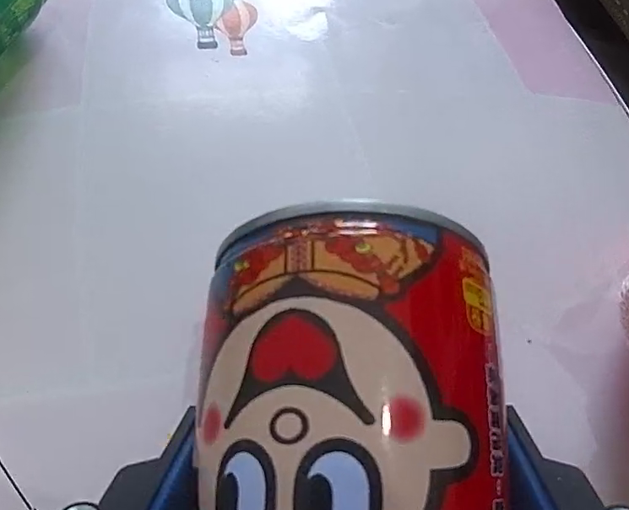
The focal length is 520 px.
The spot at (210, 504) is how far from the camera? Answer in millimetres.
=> 82 mm
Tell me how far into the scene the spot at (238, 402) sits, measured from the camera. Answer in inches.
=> 3 in
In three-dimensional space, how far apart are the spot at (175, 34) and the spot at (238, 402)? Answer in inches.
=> 6 in
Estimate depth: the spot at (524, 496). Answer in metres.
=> 0.08 m
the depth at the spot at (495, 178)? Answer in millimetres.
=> 193 mm
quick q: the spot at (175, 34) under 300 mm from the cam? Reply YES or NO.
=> YES
